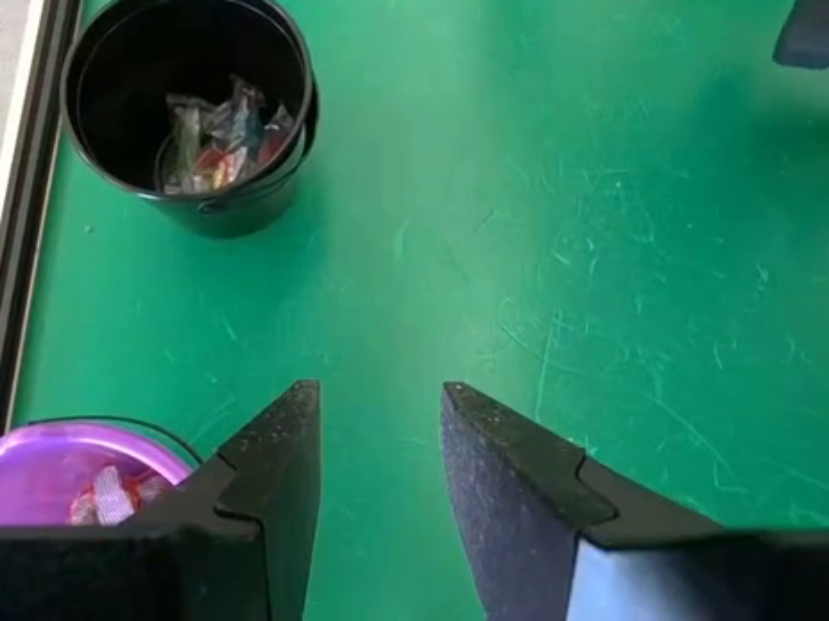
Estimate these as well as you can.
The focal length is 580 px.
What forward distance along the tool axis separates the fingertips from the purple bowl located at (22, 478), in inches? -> 5.9 in from the fingertips.
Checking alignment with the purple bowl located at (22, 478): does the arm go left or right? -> Left, no doubt.
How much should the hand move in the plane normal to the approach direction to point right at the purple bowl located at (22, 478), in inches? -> The gripper should go 6.7 in left and 5.1 in down.
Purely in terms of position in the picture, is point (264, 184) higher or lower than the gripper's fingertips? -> Point (264, 184) is higher in the picture.
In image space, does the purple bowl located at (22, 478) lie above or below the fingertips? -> In the camera image, the purple bowl located at (22, 478) is below the fingertips.
